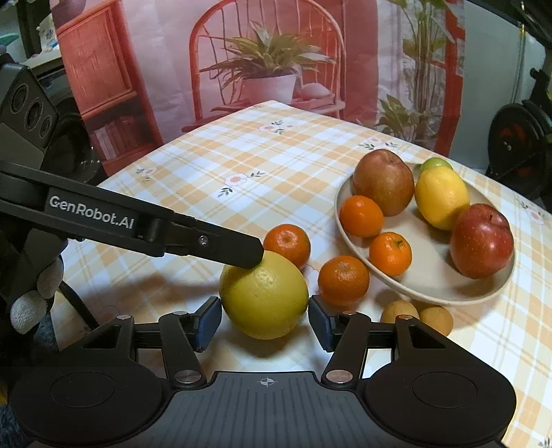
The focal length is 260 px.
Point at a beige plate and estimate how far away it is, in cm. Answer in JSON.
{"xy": [432, 279], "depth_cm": 18.3}
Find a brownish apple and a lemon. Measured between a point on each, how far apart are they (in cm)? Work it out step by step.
Brownish apple: at (382, 177), depth ≈ 20.8 cm
Lemon: at (265, 299), depth ≈ 12.4 cm
Gap in the image plane ≈ 13.5 cm
Depth gap = 20.8 − 12.4 = 8.4 cm
Total distance = √(gap in the image plane² + depth gap²) = √(13.5² + 8.4²) = 15.9 cm
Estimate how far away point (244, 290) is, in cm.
12.6
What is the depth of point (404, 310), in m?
0.149
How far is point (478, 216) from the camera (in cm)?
14.8
